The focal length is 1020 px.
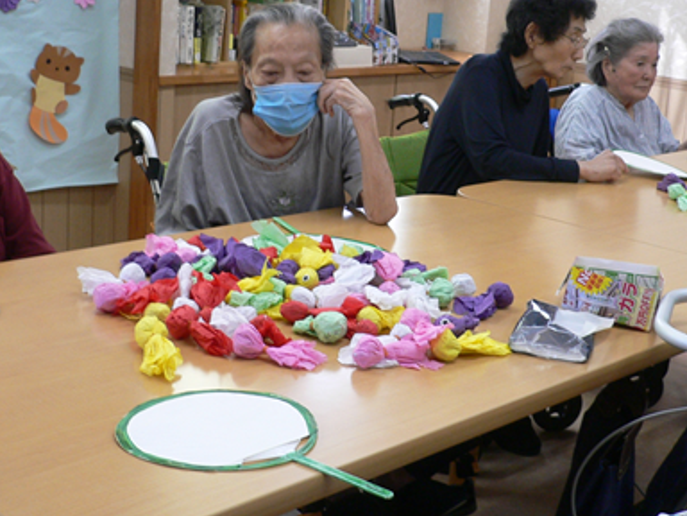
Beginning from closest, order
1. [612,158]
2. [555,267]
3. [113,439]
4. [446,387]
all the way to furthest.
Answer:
[113,439] → [446,387] → [555,267] → [612,158]

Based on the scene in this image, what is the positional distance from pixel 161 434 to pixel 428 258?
0.91 meters

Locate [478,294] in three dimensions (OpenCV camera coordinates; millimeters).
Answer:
(240, 65, 1806)

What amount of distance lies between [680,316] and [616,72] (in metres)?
1.60

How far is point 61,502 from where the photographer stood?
1.07 metres

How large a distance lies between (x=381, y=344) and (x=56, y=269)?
68cm

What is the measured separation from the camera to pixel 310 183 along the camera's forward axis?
238cm

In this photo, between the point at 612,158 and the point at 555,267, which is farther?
the point at 612,158

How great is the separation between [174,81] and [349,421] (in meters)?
3.01

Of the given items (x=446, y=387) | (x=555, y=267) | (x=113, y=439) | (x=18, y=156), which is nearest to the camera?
(x=113, y=439)

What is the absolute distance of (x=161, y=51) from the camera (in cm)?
405

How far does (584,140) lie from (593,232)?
83 cm

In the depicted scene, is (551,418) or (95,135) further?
(95,135)

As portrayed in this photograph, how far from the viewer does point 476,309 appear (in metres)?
1.70

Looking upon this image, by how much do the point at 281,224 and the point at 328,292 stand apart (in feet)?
1.78

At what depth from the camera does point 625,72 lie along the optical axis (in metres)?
3.18

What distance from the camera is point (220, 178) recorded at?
2.27 m

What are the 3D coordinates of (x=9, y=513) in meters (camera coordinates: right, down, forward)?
(-0.34, 0.26, 1.04)

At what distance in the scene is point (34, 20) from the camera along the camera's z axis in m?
3.77

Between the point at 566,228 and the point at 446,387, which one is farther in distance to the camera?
the point at 566,228

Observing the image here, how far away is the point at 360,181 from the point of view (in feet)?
7.72

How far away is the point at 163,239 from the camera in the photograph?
189cm

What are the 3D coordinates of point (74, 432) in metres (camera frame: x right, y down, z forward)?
(-0.32, 0.21, 1.23)
